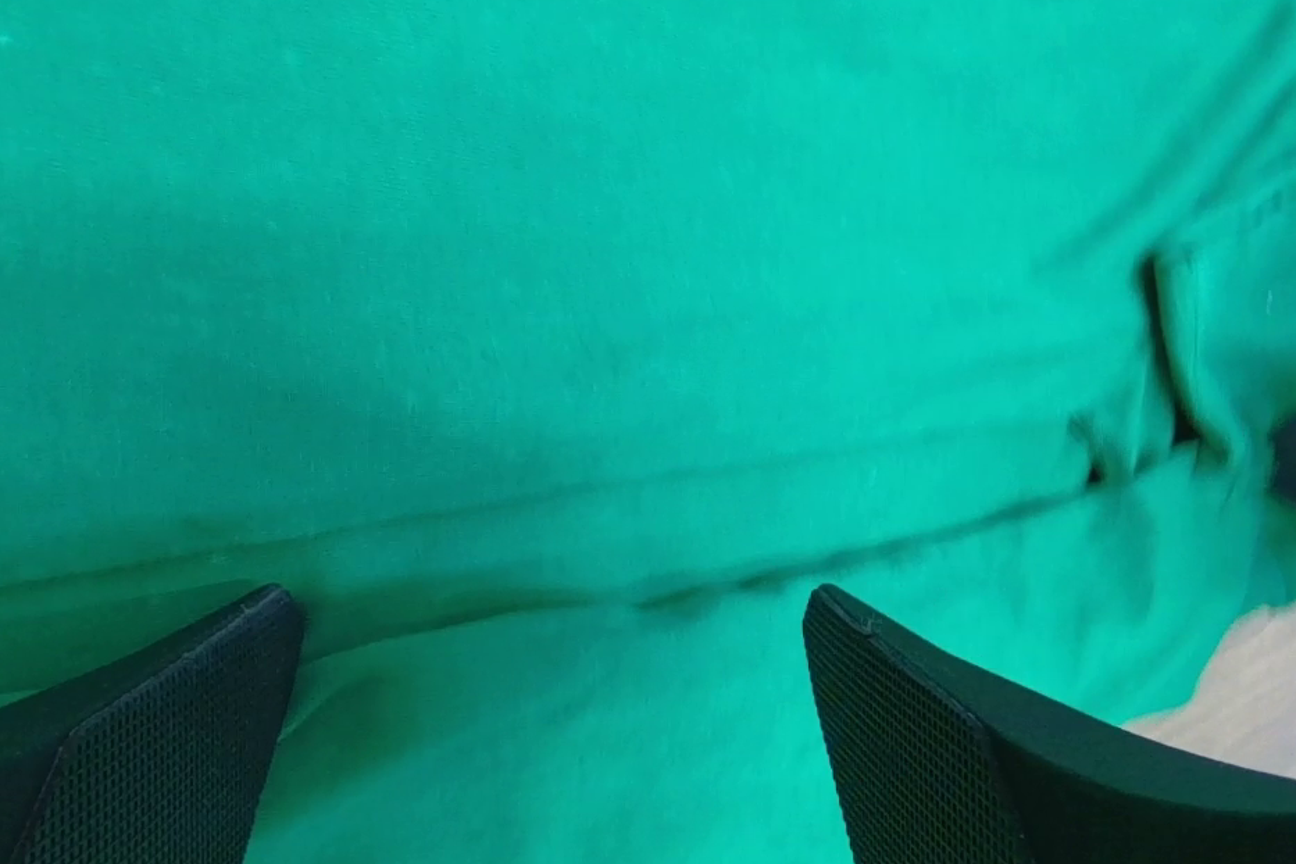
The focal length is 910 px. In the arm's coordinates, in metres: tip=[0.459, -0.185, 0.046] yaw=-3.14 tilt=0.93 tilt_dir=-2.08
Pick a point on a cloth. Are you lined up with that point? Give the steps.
Cloth: pixel (525, 397)
Where the gripper would land if it went straight down: (476, 580)
Error right in the image ≈ 0.009 m
Error up in the image ≈ 0.034 m
Image right, in the arm's axes = (cos(yaw), sin(yaw)) = (cos(-3.14), sin(-3.14)) = (-1.000, -0.002)
Image up, in the arm's axes = (-sin(yaw), cos(yaw)) = (0.002, -1.000)
Move = error right × image right + error up × image up = 0.009 × (-1.000, -0.002) + 0.034 × (0.002, -1.000) = (-0.009, -0.034) m
Goal = tip + move = (0.459, -0.185) + (-0.009, -0.034) = (0.450, -0.219) m
Distance to move = √((-0.009)² + (-0.034)²) = 0.035 m
Lined up (within 0.02 m)? 0.035 ≥ 0.02, so no
